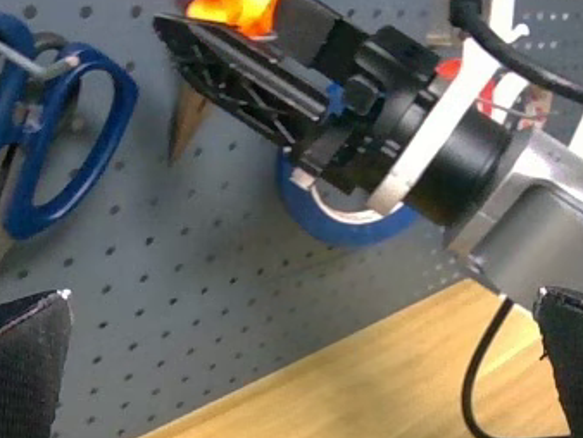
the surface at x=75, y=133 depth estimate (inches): 11.8
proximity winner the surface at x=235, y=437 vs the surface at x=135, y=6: surface at x=135, y=6
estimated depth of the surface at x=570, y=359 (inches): 3.9
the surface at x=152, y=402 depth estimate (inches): 17.6
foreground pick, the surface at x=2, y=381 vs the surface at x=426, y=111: surface at x=2, y=381
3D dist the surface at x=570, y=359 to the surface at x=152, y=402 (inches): 15.3
